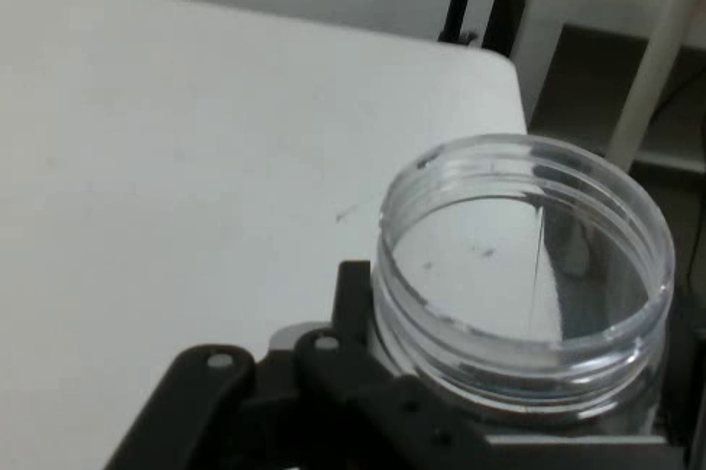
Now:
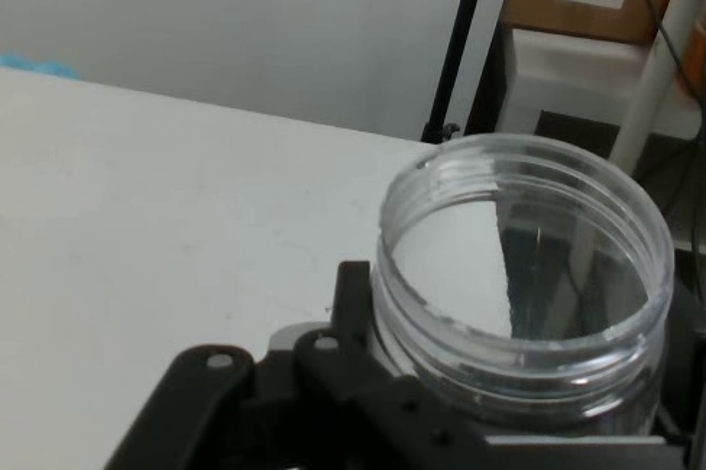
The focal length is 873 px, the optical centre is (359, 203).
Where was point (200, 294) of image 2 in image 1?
[193, 201]
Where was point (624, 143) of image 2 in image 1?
[653, 55]
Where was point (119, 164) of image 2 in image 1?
[101, 65]
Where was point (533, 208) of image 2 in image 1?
moved
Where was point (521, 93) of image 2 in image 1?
[541, 6]
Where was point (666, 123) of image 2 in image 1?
[698, 36]
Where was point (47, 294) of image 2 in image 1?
[19, 201]
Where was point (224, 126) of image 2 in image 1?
[219, 27]
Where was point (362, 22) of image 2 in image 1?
out of view
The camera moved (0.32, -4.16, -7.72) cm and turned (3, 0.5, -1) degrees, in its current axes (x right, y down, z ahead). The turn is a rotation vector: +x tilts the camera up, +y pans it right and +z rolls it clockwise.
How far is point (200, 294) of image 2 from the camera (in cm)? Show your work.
In image 1: (193, 201)
Lens distortion: small
With the camera's turn undone = (193, 201) rotated by (-3, -0.5, 1) degrees = (185, 244)
Disparity in y = 244 - 294 = -50 px
Pixels from centre = 244 - 203 = 41 px
Depth = (focal length × move down - pixels from centre × move ahead) / disparity = (873 × (-4.16) - 41 × (-7.72)) / (-50) = (-3631.68 - (-316.52)) / (-50) = -3315.16 / (-50) = 66.3 cm
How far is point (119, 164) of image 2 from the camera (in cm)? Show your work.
In image 1: (101, 65)
Lens distortion: small
With the camera's turn undone = (101, 65) rotated by (-3, -0.5, 1) degrees = (97, 107)
Disparity in y = 107 - 164 = -57 px
Pixels from centre = 107 - 203 = -96 px
Depth = (focal length × move down - pixels from centre × move ahead) / disparity = (873 × (-4.16) - (-96) × (-7.72)) / (-57) = (-3631.68 - 741.12) / (-57) = -4372.8 / (-57) = 76.7 cm
